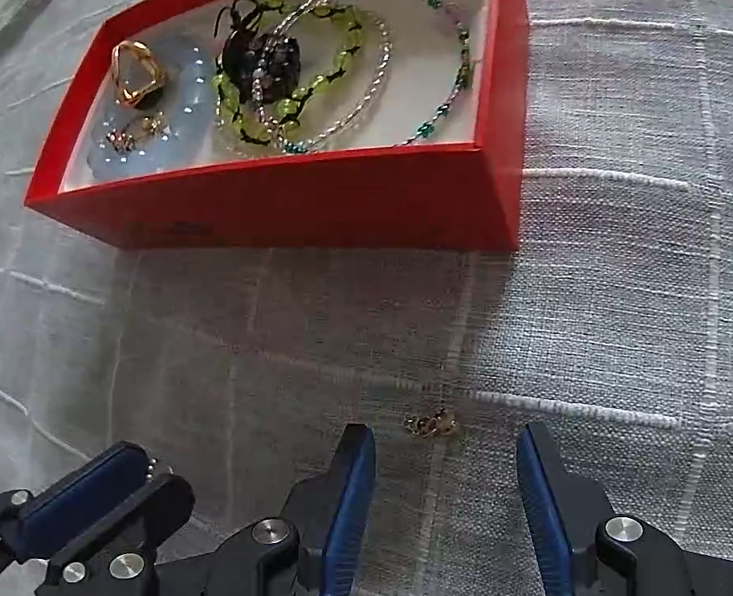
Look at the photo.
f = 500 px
Estimate depth: the surface at <577, 290>. I need it in cm. Round it.
13
From the camera's point of view, is the surface at <355, 346> more than 9 centimeters away? Write 1 for yes and 0 for no.
1
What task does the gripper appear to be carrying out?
It seems to be picking up a small piece of gold-coloured jewelry from the cloth, perhaps to put it in the box.
Estimate, in the real 3D scene, the distance from the surface at <604, 175> to the small gold earring @ <433, 427>. I need it in cm. Round it.
9
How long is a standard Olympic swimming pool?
A standard Olympic swimming pool is 50 metres long.
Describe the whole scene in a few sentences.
An open red box holding beaded bracelets and other jewelry sits on a pale, woven cloth. A small gold-coloured piece lies on the cloth in front of the box. Black gripper fingers with blue pads reach in from the bottom of the view, with another gripper at the lower left.
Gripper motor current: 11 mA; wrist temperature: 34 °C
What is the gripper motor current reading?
The gripper motor current is 11 mA.
Report the depth value at the small gold earring @ <433, 427>. I need it in cm. Round it.
14
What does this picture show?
It shows black and blue gripper fingers around a small gold-coloured trinket on a grey-white cloth, near a red box of jewelry.
